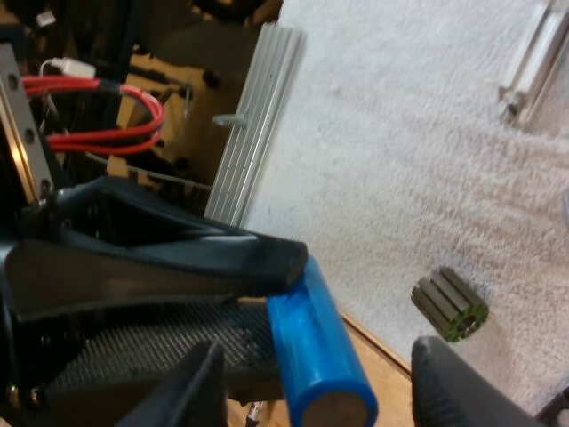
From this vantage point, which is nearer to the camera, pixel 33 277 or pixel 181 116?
pixel 33 277

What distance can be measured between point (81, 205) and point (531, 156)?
33.0 centimetres

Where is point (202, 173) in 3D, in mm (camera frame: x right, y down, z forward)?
(-365, -202, 2213)

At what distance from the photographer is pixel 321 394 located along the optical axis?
4.24 inches

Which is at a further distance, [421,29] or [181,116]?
[181,116]

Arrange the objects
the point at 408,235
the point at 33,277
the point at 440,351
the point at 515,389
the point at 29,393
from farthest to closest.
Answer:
the point at 408,235, the point at 515,389, the point at 29,393, the point at 33,277, the point at 440,351

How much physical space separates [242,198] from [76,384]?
1.788 feet

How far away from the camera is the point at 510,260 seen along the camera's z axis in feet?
1.289

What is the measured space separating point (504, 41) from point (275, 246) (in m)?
0.353

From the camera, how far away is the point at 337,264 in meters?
0.540

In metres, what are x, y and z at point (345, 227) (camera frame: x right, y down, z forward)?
(0.054, 0.005, 0.539)

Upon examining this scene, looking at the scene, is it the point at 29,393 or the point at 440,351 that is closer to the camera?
the point at 440,351

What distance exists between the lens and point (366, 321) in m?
0.497

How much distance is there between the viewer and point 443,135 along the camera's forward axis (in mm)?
459

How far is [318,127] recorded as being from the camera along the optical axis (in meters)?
0.599

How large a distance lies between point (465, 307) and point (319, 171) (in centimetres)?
25.4

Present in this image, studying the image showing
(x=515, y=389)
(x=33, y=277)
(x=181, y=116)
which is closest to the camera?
(x=33, y=277)

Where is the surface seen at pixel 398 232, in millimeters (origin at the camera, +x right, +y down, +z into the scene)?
(95, 9, 481)

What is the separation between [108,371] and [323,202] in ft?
1.423

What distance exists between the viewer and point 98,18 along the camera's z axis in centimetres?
132.1

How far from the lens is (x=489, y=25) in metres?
0.440

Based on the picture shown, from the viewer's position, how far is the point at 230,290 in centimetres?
13.7

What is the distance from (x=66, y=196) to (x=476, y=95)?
1.188 feet
